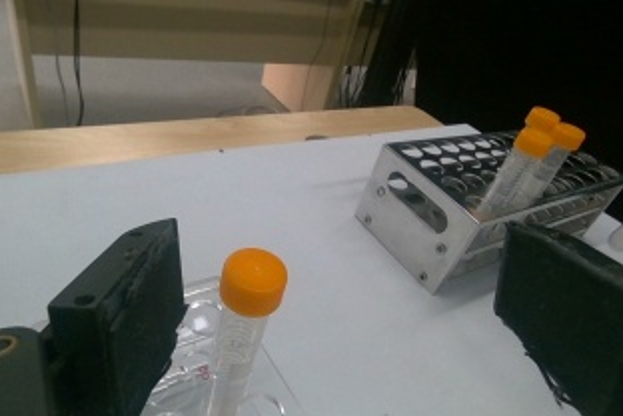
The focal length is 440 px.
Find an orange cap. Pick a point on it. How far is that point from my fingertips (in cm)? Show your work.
Where the fingertips would meet: pixel (333, 247), depth ≈ 11.2 cm
Orange cap: pixel (252, 283), depth ≈ 13.2 cm
Ahead = object depth - fingertip depth = 13.2 - 11.2 = 2.0 cm
Right of the fingertips ≈ -2.3 cm
Down from the fingertips ≈ 1.1 cm
Straight-line distance = √(ahead² + right² + down²) = √(2.0² + (-2.3)² + 1.1²) = 3.2 cm
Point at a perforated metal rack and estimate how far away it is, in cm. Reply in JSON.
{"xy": [434, 173], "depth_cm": 32.7}
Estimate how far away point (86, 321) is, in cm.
6.3
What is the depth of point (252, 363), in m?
0.160
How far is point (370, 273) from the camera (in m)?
0.336
